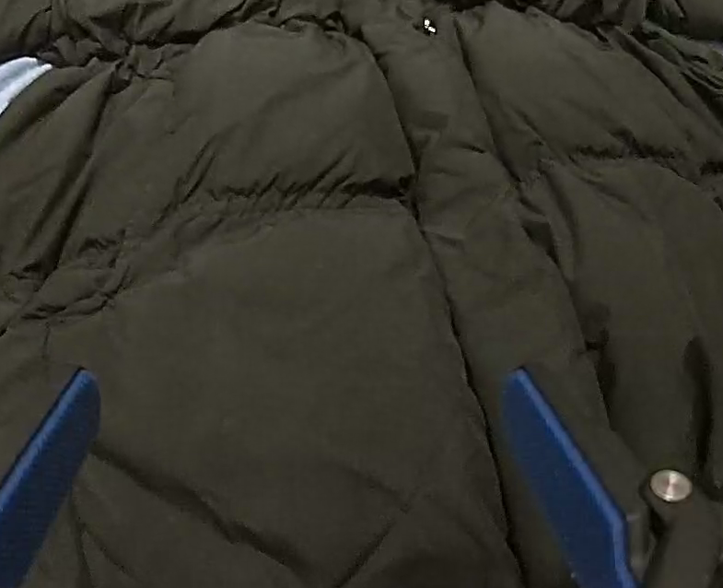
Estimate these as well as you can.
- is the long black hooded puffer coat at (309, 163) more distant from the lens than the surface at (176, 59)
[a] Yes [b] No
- [b]
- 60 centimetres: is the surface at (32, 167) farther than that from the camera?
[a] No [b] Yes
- [a]
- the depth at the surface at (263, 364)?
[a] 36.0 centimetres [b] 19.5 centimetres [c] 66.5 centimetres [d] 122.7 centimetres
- [b]
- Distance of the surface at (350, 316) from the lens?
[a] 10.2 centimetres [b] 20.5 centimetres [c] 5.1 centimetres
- [b]
